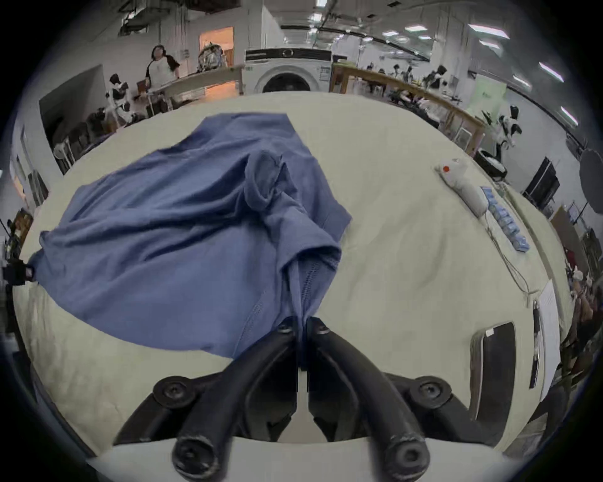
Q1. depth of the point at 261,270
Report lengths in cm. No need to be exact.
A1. 12 cm.

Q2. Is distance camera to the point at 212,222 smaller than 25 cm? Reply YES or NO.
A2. YES.

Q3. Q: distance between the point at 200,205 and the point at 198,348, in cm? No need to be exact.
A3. My estimate is 12 cm.

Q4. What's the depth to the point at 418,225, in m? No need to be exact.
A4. Roughly 0.17 m from the viewpoint.

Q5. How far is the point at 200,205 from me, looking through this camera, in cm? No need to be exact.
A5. Estimated at 14 cm.

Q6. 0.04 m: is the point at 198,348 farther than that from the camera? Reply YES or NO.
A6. YES.

